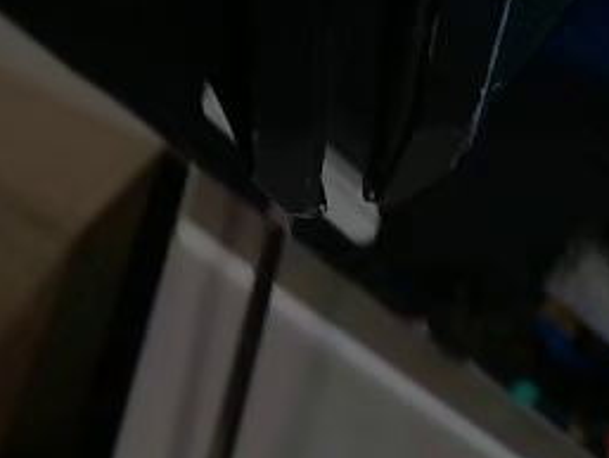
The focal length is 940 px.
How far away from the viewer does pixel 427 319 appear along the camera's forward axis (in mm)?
1050

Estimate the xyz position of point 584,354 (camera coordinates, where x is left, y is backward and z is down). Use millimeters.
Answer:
(-306, -1059, 139)

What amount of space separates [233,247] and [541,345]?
1.251 ft

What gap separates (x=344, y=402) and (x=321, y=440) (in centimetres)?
6.8

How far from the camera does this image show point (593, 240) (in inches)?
38.89

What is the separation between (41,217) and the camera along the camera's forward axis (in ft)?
3.377

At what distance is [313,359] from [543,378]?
0.325m

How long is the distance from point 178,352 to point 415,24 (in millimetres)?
751

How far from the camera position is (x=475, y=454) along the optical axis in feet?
3.408

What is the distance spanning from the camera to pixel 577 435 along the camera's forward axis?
118.3 centimetres

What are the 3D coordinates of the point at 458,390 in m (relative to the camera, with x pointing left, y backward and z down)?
(-0.170, -1.064, 0.180)

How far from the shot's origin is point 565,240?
997mm

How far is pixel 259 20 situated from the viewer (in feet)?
0.251

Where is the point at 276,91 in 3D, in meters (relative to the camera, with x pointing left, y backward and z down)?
(0.003, -0.083, -0.012)

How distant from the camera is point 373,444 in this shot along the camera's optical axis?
914mm

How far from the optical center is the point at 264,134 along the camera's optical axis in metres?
0.090

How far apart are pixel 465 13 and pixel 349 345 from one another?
0.907 metres
